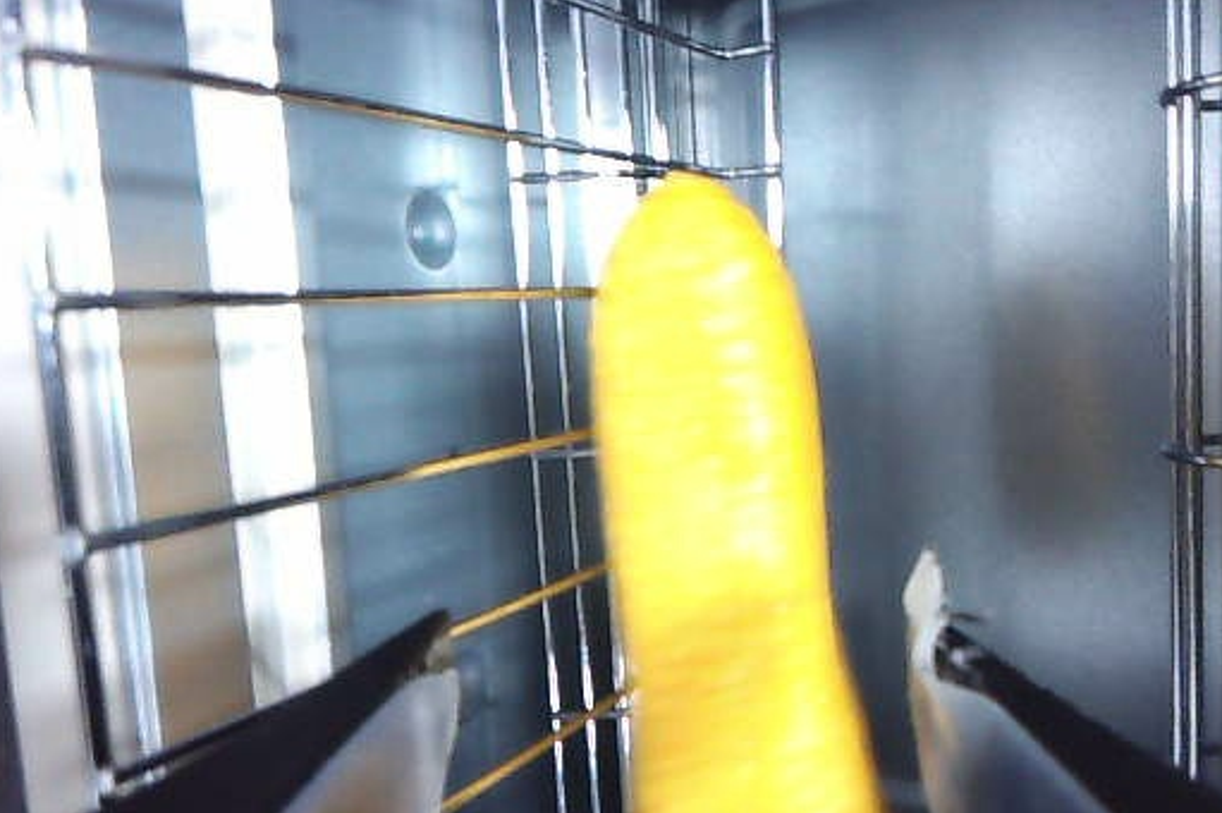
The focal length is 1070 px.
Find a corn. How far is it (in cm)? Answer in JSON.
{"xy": [732, 625], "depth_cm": 12.8}
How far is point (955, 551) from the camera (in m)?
0.34
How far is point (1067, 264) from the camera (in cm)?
31.7
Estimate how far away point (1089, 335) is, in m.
0.32
